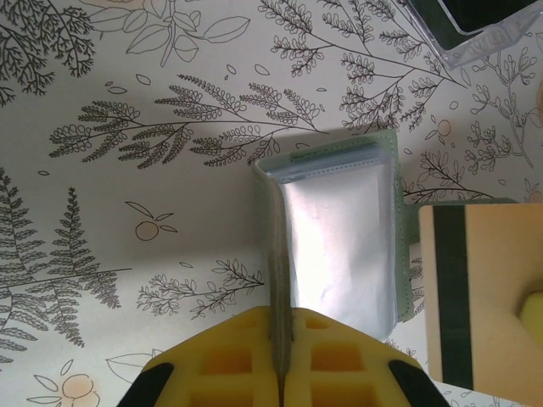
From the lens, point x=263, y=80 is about 141 mm away.
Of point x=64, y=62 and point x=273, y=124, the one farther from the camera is point x=273, y=124.
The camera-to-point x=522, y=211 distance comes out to 125 mm.
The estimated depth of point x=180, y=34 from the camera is 127 mm.
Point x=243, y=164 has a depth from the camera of 142 mm.
